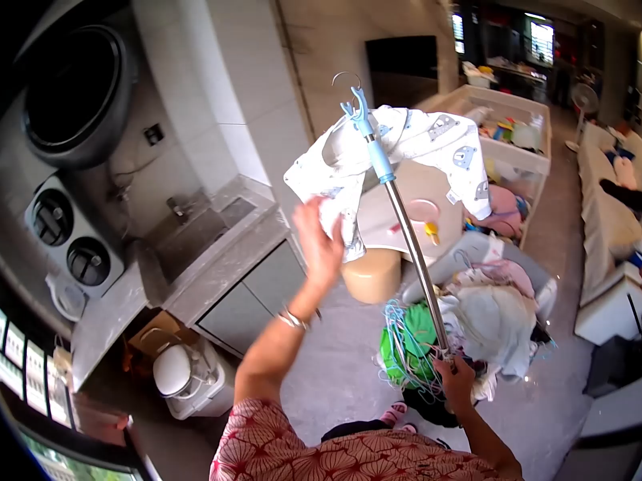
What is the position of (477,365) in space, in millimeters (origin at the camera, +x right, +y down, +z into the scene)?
(547, 456, 672)

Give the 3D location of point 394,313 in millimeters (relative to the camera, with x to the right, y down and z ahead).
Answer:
(252, 256, 804)

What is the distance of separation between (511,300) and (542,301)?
0.172 m

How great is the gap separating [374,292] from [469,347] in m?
0.863

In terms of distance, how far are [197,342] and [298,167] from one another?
1.129 metres

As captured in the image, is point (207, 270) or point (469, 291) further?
point (207, 270)

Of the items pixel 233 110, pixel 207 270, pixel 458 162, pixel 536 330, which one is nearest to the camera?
pixel 458 162

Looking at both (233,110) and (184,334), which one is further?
(184,334)

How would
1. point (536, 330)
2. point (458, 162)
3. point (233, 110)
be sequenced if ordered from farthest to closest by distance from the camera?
point (233, 110)
point (536, 330)
point (458, 162)

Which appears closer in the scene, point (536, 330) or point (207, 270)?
point (536, 330)

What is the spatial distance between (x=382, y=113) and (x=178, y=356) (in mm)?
1174

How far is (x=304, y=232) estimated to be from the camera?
368mm

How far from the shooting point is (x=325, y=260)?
1.133ft

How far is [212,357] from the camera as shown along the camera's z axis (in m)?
1.100

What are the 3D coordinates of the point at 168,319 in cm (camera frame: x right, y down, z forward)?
(-71.5, 35.9, 94.3)

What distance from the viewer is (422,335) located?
732mm

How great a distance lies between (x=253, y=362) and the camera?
0.320 m

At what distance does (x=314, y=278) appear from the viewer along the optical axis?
35.6 centimetres

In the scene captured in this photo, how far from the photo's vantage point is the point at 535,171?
1316 mm

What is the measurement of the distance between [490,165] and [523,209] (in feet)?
1.678

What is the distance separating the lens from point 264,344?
335 mm

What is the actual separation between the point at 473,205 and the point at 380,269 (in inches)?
38.78

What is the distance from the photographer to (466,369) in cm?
36.2
